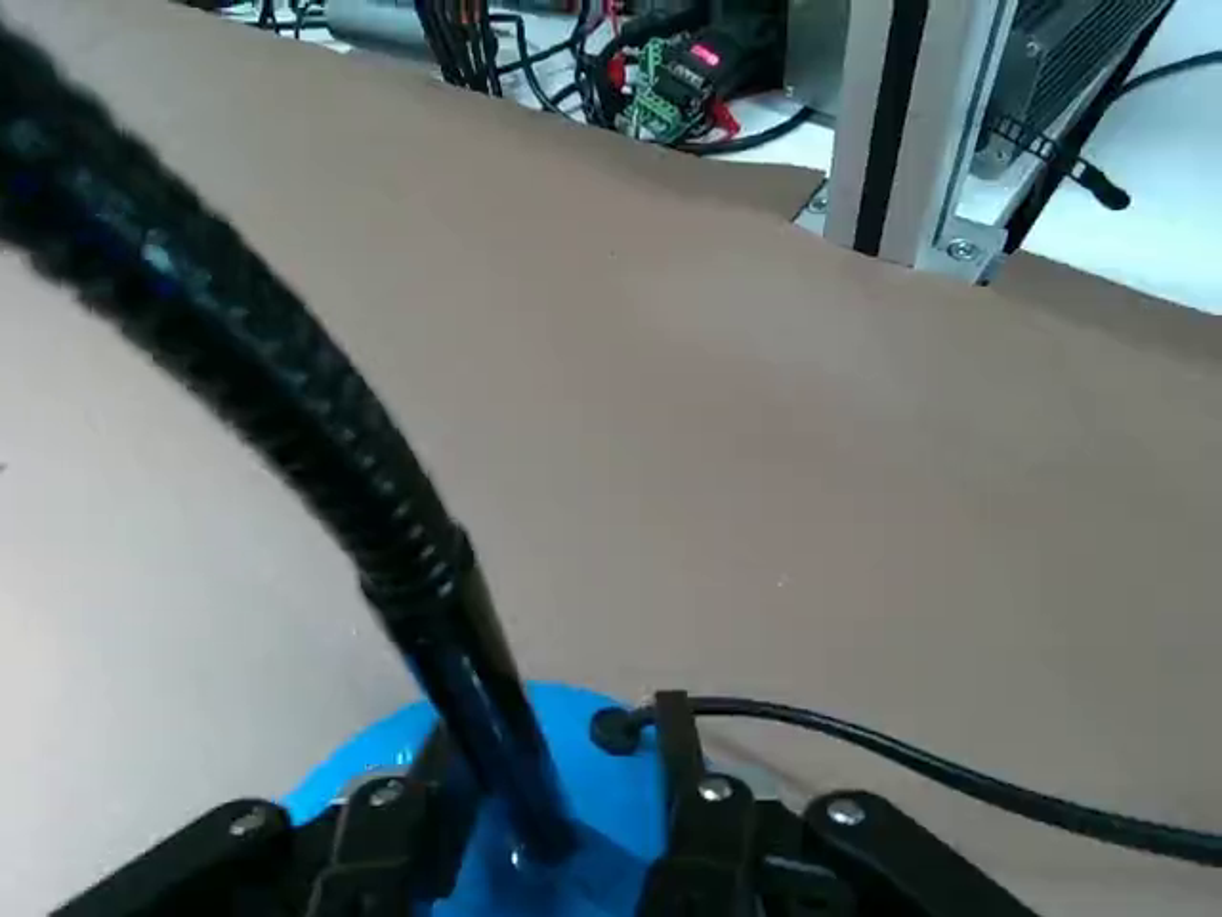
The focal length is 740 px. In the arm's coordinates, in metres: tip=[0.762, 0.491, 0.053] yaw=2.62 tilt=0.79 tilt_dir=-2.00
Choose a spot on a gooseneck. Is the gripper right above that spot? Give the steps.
Gooseneck: pixel (289, 440)
Spot straight below the gripper: (576, 728)
Offset right in the image ≈ -0.002 m
Offset up in the image ≈ -0.019 m (measured in the arm's xy plane; from this camera angle, the point appears above the landing spot)
Image right, in the arm's axes = (cos(yaw), sin(yaw)) = (cos(2.62), sin(2.62)) = (-0.867, 0.498)
Image up, in the arm's axes = (-sin(yaw), cos(yaw)) = (-0.498, -0.867)
Move = offset right * image right + offset up * image up = -0.002 * (-0.867, 0.498) + (-0.019) * (-0.498, -0.867) = (0.011, 0.015) m
Target = tip + move = (0.762, 0.491) + (0.011, 0.015) = (0.773, 0.506) m
Length of the move = sqrt(0.011^2 + 0.015^2) = 0.019 m
Lined up (within 0.02 m)? 0.019 < 0.02, so yes
